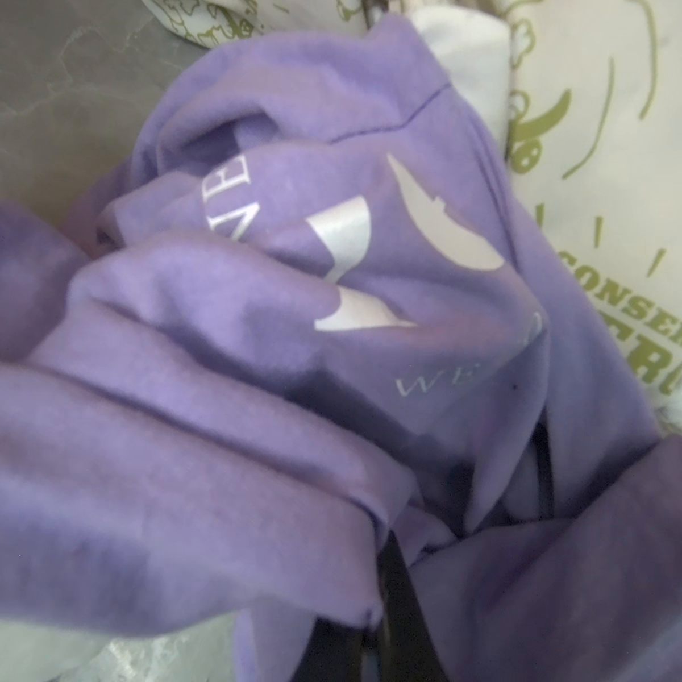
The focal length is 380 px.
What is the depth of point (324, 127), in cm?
9.3
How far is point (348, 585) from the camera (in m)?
0.068
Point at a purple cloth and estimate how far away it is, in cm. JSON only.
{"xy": [145, 439], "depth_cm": 6.3}
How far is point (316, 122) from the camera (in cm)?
9.3
